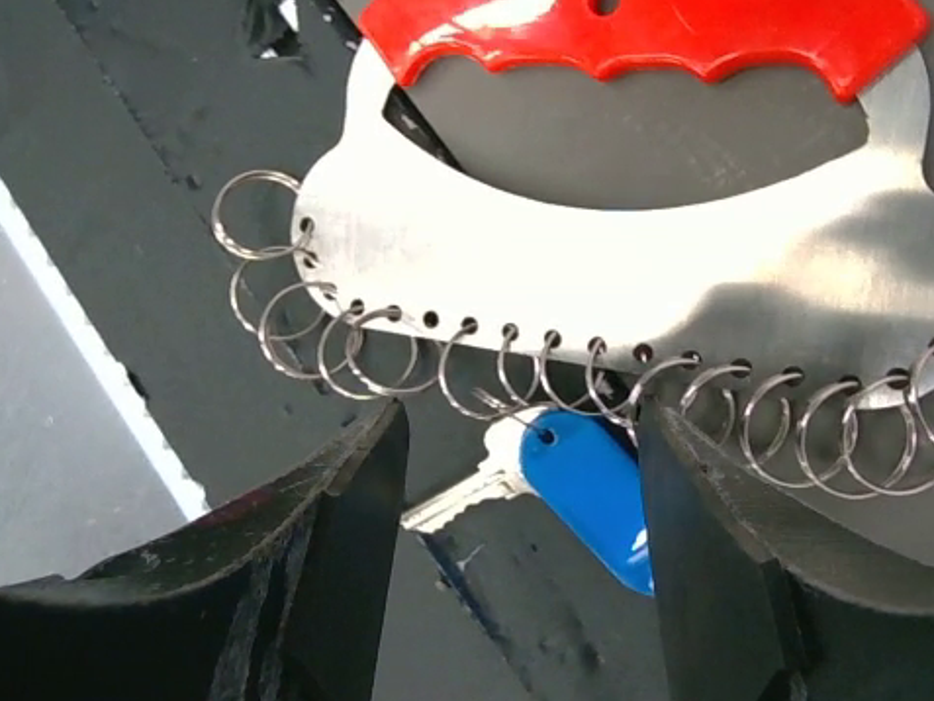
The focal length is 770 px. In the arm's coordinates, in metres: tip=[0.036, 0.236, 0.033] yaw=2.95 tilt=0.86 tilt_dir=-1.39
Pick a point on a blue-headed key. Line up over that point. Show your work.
Blue-headed key: at (549, 453)
Where the gripper would land: (557, 398)
Offset right in the picture ≈ 0.000 m
Offset up in the picture ≈ -0.011 m
Picture right, in the arm's axes = (cos(yaw), sin(yaw)) = (cos(2.95), sin(2.95)) = (-0.982, 0.190)
Picture up, in the arm's axes = (-sin(yaw), cos(yaw)) = (-0.190, -0.982)
Move = offset right × picture right + offset up × picture up = 0.000 × (-0.982, 0.190) + (-0.011) × (-0.190, -0.982) = (0.002, 0.011) m
Goal = tip + move = (0.036, 0.236) + (0.002, 0.011) = (0.038, 0.247) m
Distance to move = √(0.002² + 0.011²) = 0.011 m
Lined up before the move (within 0.02 m)? 0.011 < 0.02, so yes
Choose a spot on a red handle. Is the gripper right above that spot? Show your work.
Red handle: at (609, 0)
Where the gripper would land: (557, 398)
Offset right in the picture ≈ 0.011 m
Offset up in the picture ≈ 0.082 m
Picture right, in the arm's axes = (cos(yaw), sin(yaw)) = (cos(2.95), sin(2.95)) = (-0.982, 0.190)
Picture up, in the arm's axes = (-sin(yaw), cos(yaw)) = (-0.190, -0.982)
Move = offset right × picture right + offset up × picture up = 0.011 × (-0.982, 0.190) + 0.082 × (-0.190, -0.982) = (-0.026, -0.078) m
Goal = tip + move = (0.036, 0.236) + (-0.026, -0.078) = (0.010, 0.158) m
Distance to move = √((-0.026)² + (-0.078)²) = 0.082 m
Lined up (within 0.02 m)? 0.082 ≥ 0.02, so no
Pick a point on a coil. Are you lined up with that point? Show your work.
Coil: at (837, 476)
Where the gripper would land: (557, 398)
Offset right in the picture ≈ 0.057 m
Offset up in the picture ≈ -0.012 m
Picture right, in the arm's axes = (cos(yaw), sin(yaw)) = (cos(2.95), sin(2.95)) = (-0.982, 0.190)
Picture up, in the arm's axes = (-sin(yaw), cos(yaw)) = (-0.190, -0.982)
Move = offset right × picture right + offset up × picture up = 0.057 × (-0.982, 0.190) + (-0.012) × (-0.190, -0.982) = (-0.054, 0.023) m
Goal = tip + move = (0.036, 0.236) + (-0.054, 0.023) = (-0.018, 0.259) m
Distance to move = √((-0.054)² + 0.023²) = 0.059 m
Lined up (within 0.02 m)? 0.059 ≥ 0.02, so no
